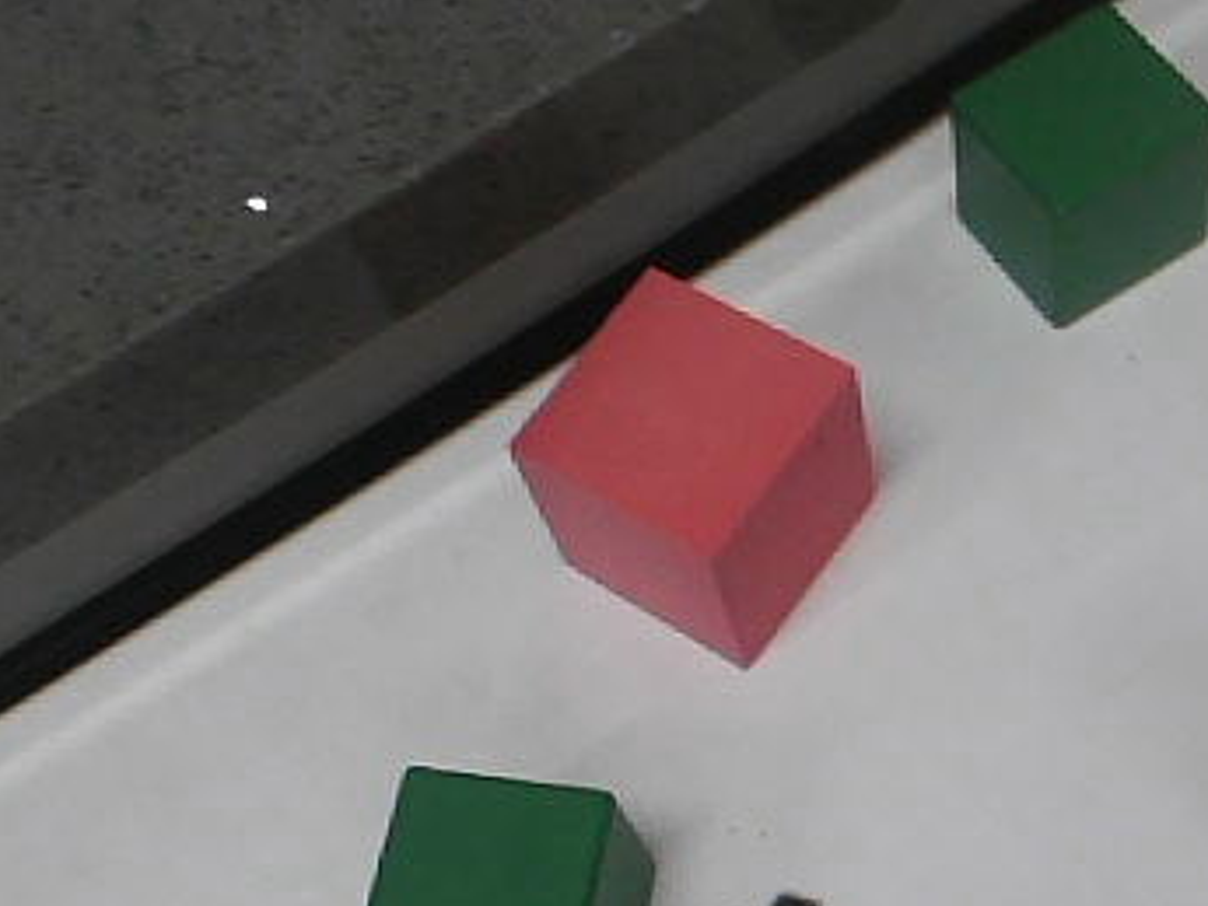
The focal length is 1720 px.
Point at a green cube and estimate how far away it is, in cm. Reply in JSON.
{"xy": [1080, 145], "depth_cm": 41.5}
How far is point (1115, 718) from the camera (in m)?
0.41
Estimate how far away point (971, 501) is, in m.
0.43
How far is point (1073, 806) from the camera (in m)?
0.40
